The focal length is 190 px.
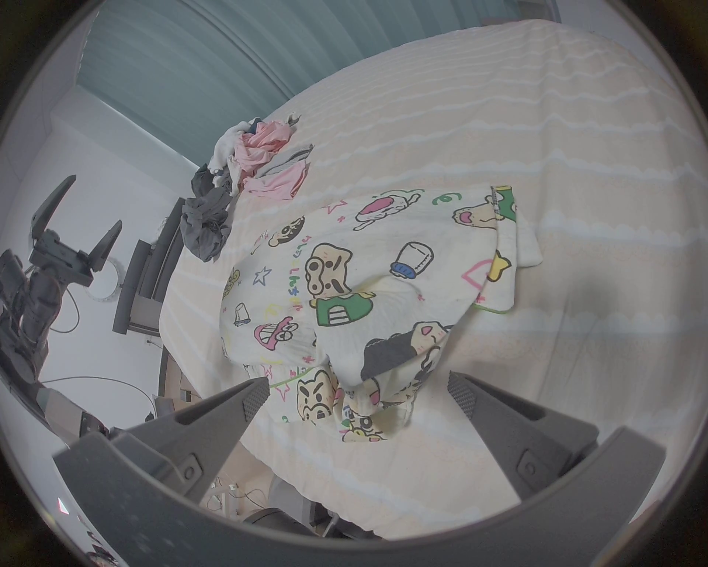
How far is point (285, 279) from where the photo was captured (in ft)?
0.558

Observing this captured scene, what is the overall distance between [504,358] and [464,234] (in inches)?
3.49

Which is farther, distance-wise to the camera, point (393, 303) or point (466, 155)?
point (466, 155)

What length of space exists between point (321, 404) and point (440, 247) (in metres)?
0.136

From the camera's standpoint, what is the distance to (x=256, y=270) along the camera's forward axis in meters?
0.196

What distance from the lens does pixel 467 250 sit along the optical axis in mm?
108

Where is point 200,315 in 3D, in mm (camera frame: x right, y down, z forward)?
(-358, 73, 368)

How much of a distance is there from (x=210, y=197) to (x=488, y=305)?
62.6cm

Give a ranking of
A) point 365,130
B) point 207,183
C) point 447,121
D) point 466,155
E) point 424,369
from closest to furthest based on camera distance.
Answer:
point 424,369, point 466,155, point 447,121, point 365,130, point 207,183

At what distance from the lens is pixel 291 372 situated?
162mm

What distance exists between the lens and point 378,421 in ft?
0.369

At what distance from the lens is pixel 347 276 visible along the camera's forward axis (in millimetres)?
141

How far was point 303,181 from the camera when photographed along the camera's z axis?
0.308 meters

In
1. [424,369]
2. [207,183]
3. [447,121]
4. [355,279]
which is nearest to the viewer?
[424,369]

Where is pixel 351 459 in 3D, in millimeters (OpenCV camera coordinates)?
(-2, 150, 128)

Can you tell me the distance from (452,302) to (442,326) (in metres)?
0.015

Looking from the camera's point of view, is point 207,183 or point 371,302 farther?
point 207,183

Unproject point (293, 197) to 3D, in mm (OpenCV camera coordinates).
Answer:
(-103, -148, 302)

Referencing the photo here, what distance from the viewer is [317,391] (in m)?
0.127

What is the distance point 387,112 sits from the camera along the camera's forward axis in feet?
0.877

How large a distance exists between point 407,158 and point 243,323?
0.271 m

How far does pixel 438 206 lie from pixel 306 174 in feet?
0.896

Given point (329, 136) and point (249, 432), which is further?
point (329, 136)
